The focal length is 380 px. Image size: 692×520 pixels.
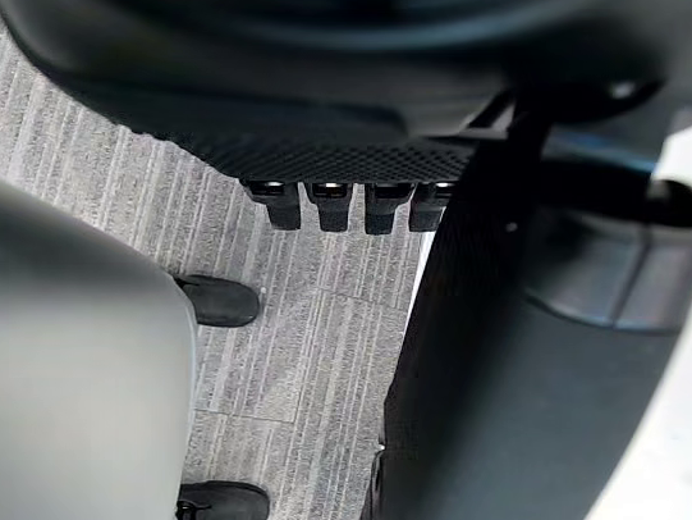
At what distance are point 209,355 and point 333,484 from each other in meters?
0.28

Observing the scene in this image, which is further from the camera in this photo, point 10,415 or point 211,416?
point 211,416

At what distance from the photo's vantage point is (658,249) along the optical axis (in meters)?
0.04

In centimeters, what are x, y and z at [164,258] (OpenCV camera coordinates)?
(-25.4, -0.2, 54.3)

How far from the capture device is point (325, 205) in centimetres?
14.2

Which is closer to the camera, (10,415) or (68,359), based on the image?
(10,415)

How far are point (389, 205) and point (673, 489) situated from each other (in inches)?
10.25

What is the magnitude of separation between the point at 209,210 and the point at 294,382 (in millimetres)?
282

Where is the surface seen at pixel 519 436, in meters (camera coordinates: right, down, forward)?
(0.022, 0.022, 0.046)

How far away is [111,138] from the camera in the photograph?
544 mm

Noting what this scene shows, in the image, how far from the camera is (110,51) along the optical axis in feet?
0.16

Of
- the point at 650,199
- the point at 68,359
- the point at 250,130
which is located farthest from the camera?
the point at 68,359

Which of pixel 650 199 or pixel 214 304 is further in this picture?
pixel 214 304

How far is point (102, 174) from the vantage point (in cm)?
53.6

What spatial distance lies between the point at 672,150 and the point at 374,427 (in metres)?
0.50

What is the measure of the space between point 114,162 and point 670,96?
0.62 metres

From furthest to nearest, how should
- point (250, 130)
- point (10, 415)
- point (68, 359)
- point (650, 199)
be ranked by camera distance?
point (68, 359)
point (10, 415)
point (250, 130)
point (650, 199)

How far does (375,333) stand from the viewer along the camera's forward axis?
1.988 ft

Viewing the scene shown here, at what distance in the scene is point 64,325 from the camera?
0.13 meters

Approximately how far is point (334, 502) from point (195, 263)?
16.46 inches

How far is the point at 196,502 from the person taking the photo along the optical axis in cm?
48.3

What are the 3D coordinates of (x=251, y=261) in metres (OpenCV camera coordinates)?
(-0.139, 0.003, 0.569)

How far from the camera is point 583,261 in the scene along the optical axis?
3.9cm
